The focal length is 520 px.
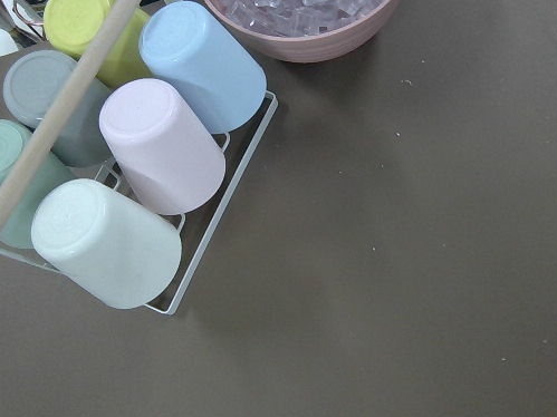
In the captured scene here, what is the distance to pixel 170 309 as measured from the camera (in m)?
0.459

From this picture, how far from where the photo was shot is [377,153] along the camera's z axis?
1.546ft

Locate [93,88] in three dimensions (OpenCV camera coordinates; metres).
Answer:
(-0.140, -0.091, 0.397)

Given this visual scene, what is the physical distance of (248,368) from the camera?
0.441 metres

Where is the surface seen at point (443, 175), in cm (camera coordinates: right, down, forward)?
(14.7, -2.9, 45.4)

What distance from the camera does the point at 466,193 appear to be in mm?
446

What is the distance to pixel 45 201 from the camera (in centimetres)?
33.9

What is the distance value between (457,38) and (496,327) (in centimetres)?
27.0

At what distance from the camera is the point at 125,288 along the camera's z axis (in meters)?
0.361

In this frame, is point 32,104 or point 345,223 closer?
point 32,104

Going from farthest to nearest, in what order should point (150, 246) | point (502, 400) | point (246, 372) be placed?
point (246, 372) → point (502, 400) → point (150, 246)

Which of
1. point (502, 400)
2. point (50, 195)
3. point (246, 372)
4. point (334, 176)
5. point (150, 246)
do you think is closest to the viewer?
point (50, 195)

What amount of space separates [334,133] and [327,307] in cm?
16.1

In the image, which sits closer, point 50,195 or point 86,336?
point 50,195

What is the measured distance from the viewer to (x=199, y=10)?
14.10 inches

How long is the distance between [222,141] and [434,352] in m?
0.268

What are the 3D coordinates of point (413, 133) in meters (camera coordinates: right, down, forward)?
(0.124, -0.069, 0.470)

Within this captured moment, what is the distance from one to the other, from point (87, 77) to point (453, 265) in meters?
0.316

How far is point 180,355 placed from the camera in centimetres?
45.5

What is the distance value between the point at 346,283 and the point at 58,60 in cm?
28.2

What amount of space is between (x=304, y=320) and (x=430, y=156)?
0.602ft

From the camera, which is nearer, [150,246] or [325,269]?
[150,246]

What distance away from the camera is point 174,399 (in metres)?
0.446
